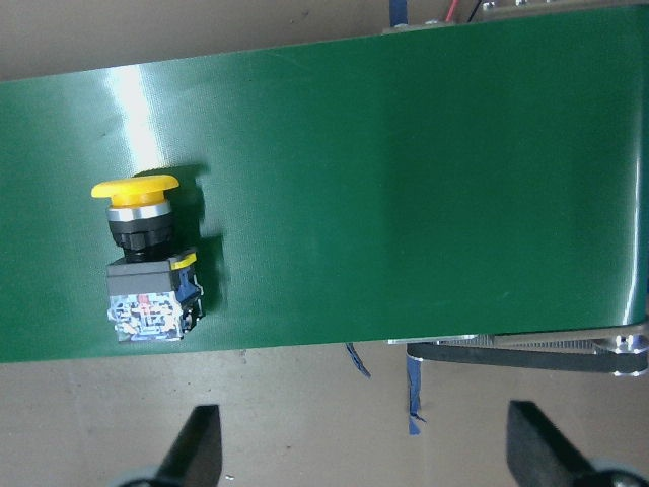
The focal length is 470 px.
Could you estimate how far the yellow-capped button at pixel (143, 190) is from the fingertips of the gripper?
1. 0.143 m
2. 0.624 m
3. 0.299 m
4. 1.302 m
1
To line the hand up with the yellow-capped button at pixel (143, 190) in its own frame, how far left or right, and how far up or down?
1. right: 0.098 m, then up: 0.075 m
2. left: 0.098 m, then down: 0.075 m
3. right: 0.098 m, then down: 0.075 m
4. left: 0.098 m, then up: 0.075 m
4
